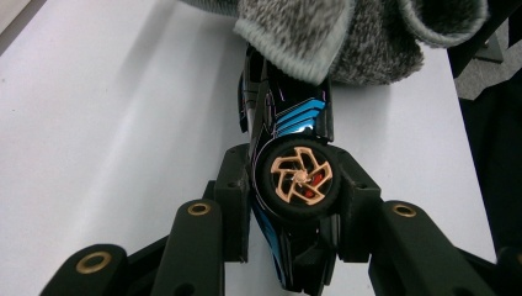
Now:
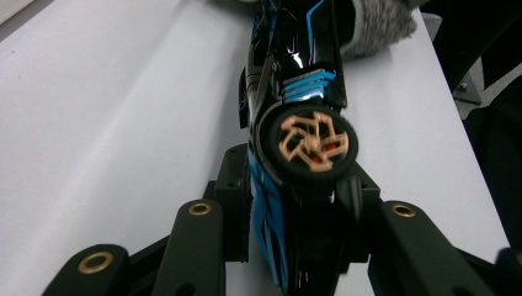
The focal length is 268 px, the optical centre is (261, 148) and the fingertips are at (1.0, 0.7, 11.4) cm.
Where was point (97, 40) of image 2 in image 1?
[87, 58]
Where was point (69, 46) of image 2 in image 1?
[59, 68]
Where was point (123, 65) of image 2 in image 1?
[115, 88]
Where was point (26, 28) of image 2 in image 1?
[13, 51]
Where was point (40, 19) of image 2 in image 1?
[28, 32]
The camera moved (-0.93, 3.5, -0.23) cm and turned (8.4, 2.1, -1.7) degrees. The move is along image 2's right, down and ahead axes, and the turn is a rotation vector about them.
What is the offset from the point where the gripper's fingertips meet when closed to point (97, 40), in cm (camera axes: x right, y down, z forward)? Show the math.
Match in image 1: (87, 58)
Lens distortion: small
Corrected for the turn = (87, 58) rotated by (-8.4, -2.1, 1.7) degrees = (82, 93)
Disparity in y = 93 - 40 = 53 px
Pixels from centre = 93 - 148 = -55 px
Depth = (focal length * move down - pixels from centre * move ahead) / disparity = (268 * 3.5 - (-55) * (-0.23)) / 53 = (938 - 12.65) / 53 = 925.35 / 53 = 17.5 cm
Right of the camera = (x - centre x) * depth / focal length = (97 - 261) * 17.5 / 268 = -10.7 cm
Down from the camera = (y - centre y) * depth / focal length = (40 - 148) * 17.5 / 268 = -7.1 cm
From the fingertips = (right, down, depth) - fingertips = (-10.7, -7.1, 17.5) - (1.0, 0.7, 11.4) = (-11.7, -7.8, 6.1) cm
Between the fingers? no
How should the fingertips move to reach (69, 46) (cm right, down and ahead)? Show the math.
Match in image 1: (59, 68)
Lens distortion: small
Corrected for the turn = (59, 68) rotated by (-8.4, -2.1, 1.7) degrees = (52, 102)
Disparity in y = 102 - 46 = 56 px
Pixels from centre = 102 - 148 = -46 px
Depth = (focal length * move down - pixels from centre * move ahead) / disparity = (268 * 3.5 - (-46) * (-0.23)) / 56 = (938 - 10.58) / 56 = 927.42 / 56 = 16.6 cm
Right of the camera = (x - centre x) * depth / focal length = (69 - 261) * 16.6 / 268 = -11.9 cm
Down from the camera = (y - centre y) * depth / focal length = (46 - 148) * 16.6 / 268 = -6.3 cm
From the fingertips = (right, down, depth) - fingertips = (-11.9, -6.3, 16.6) - (1.0, 0.7, 11.4) = (-12.9, -7.0, 5.2) cm
Between the fingers? no
